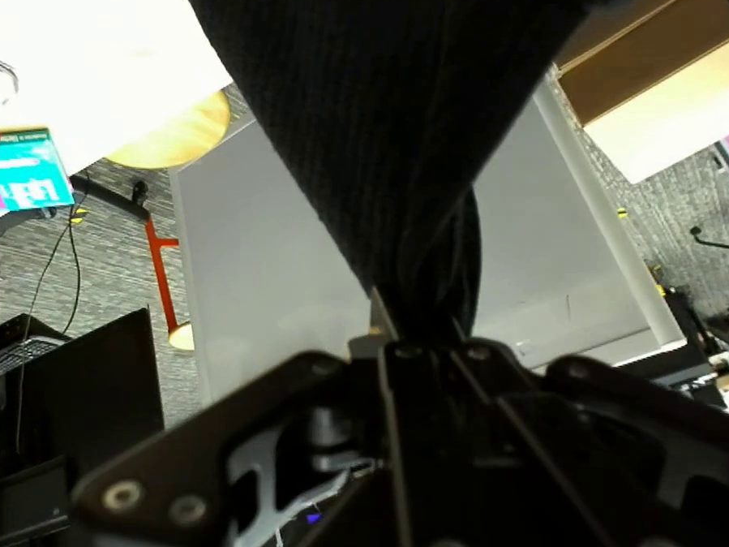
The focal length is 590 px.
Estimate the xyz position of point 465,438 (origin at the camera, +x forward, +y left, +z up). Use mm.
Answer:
(97, -16, -26)

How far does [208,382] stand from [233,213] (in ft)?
1.60

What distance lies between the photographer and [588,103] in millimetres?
1058

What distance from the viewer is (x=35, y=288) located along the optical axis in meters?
2.43

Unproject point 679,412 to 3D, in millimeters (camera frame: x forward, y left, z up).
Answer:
(113, -56, -25)

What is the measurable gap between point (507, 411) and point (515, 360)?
0.095ft

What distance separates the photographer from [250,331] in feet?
5.24

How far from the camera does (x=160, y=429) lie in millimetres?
1395

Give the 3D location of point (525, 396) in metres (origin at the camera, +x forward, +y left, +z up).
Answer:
(0.108, -0.028, -0.022)

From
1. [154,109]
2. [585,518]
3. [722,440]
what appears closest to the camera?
[585,518]

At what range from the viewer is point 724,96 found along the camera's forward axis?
110.5cm

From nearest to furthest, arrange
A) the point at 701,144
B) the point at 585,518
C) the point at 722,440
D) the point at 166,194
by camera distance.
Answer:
the point at 585,518 → the point at 722,440 → the point at 701,144 → the point at 166,194

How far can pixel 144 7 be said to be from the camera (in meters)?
0.67

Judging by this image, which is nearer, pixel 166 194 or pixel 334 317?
pixel 334 317

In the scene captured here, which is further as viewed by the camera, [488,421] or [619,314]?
[619,314]

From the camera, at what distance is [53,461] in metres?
1.42

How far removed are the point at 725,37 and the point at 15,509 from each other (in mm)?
1747

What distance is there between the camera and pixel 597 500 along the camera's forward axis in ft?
0.27

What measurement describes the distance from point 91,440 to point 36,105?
3.263ft

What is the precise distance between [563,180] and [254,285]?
82.4 cm

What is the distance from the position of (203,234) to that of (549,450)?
1.71m

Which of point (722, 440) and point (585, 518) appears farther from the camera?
point (722, 440)

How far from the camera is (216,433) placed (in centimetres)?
9.8
